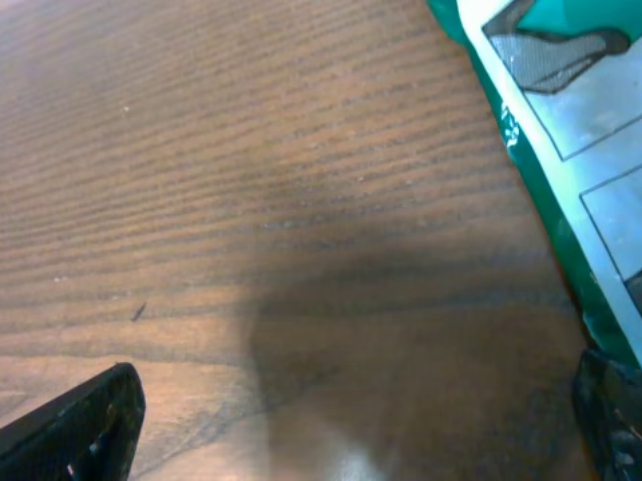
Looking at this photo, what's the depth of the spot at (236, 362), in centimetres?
12.8 centimetres
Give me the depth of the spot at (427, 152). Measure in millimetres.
118 millimetres
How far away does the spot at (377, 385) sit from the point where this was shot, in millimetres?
111 millimetres
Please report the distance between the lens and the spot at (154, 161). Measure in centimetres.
15.8 centimetres
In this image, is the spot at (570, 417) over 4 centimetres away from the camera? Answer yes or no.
Yes
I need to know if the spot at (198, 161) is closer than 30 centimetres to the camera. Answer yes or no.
Yes
